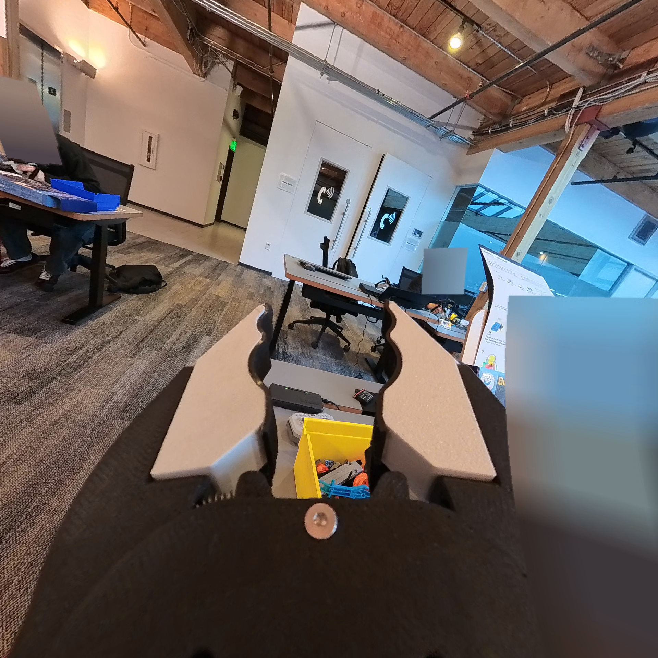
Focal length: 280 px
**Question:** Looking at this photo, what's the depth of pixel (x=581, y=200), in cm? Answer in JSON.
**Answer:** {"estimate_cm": 450.7}

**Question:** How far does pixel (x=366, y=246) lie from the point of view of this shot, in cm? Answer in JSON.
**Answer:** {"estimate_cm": 478.4}

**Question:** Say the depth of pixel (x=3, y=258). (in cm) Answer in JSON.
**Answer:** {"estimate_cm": 198.4}

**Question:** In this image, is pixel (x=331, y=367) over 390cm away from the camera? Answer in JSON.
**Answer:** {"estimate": false}

